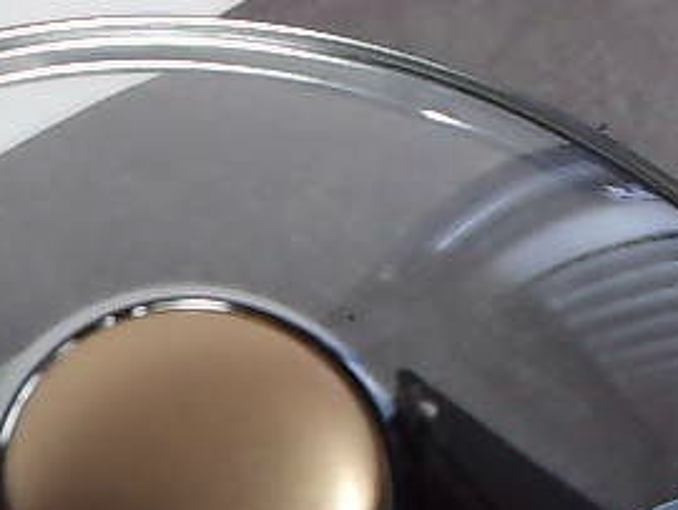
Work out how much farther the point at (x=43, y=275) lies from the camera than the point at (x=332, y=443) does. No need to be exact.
581 mm
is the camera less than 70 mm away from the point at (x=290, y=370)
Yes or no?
No
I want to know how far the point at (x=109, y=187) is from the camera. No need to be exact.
737 mm
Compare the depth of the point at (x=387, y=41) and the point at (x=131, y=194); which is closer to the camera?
The point at (x=131, y=194)
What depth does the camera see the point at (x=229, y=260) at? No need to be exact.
680 mm
